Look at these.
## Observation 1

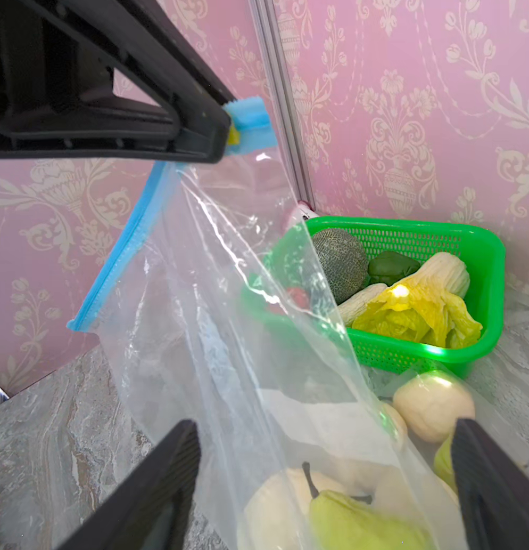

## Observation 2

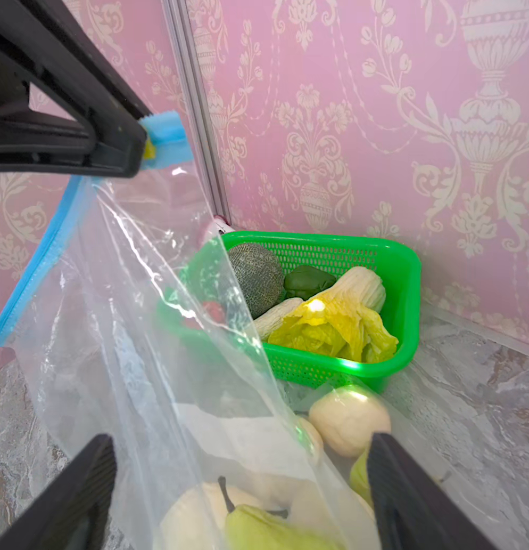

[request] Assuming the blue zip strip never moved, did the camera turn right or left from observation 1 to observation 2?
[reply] right
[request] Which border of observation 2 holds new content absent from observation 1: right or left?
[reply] right
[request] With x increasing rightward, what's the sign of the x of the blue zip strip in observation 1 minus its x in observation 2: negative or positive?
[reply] positive
